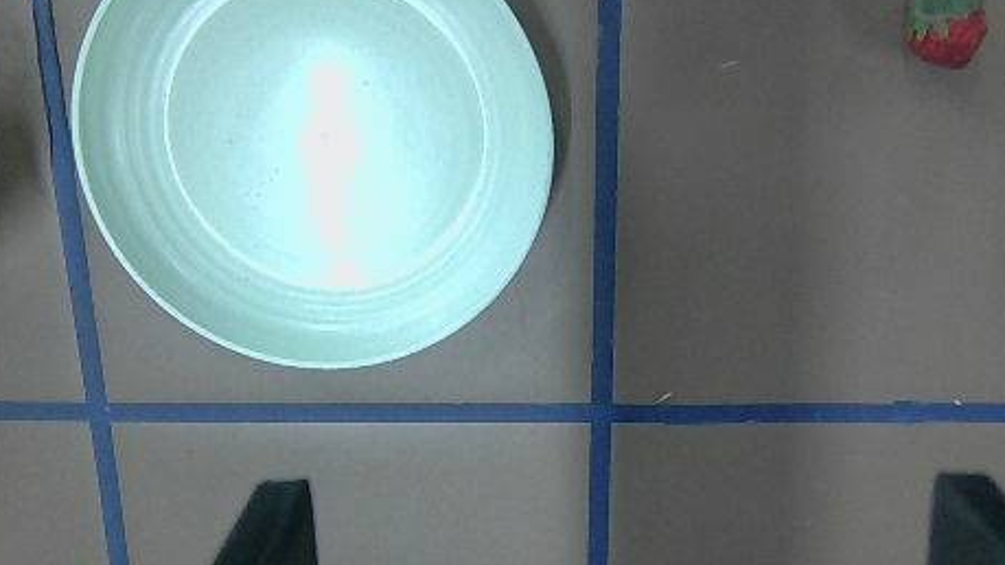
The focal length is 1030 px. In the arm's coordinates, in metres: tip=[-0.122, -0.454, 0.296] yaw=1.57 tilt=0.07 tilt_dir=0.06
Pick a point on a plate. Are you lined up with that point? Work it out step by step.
Plate: at (314, 130)
Where the gripper would land: (585, 149)
Offset right in the image ≈ -0.116 m
Offset up in the image ≈ 0.011 m
Image right, in the arm's axes = (cos(yaw), sin(yaw)) = (cos(1.57), sin(1.57)) = (0.001, 1.000)
Image up, in the arm's axes = (-sin(yaw), cos(yaw)) = (-1.000, 0.001)
Move = offset right × image right + offset up × image up = -0.116 × (0.001, 1.000) + 0.011 × (-1.000, 0.001) = (-0.011, -0.116) m
New position = tip + move = (-0.122, -0.454) + (-0.011, -0.116) = (-0.133, -0.570) m
Distance to move = √((-0.011)² + (-0.116)²) = 0.117 m
Lined up (within 0.02 m)? 0.117 ≥ 0.02, so no
